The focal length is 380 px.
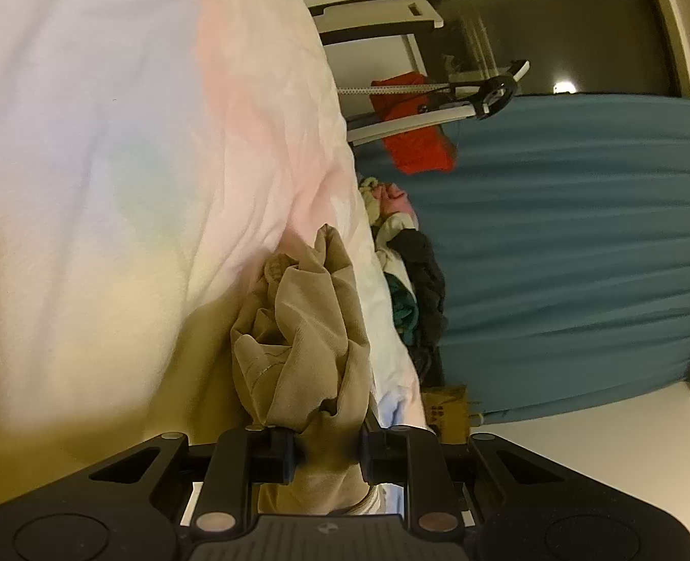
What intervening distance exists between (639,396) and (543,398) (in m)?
0.68

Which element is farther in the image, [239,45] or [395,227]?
[395,227]

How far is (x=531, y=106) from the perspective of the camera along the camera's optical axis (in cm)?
127.6

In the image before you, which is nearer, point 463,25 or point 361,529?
point 361,529

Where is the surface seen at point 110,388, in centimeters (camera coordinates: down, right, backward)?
(3.8, -8.6, -11.6)

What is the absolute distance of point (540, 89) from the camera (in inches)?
57.08

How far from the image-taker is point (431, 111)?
3.168 ft

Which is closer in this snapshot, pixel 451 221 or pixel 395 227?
pixel 395 227

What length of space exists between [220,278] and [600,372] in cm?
210.7

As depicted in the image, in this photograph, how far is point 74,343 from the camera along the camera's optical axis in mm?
102

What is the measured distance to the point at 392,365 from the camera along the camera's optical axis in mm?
577

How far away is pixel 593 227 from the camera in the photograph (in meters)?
1.42

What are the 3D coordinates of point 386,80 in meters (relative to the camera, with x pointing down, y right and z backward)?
(-0.701, 0.147, -1.192)

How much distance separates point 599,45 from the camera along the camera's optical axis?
1.27 m

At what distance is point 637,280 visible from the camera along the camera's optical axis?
145.4cm

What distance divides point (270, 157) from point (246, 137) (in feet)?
0.12

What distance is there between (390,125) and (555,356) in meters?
1.41

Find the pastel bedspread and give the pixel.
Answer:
(71,169)
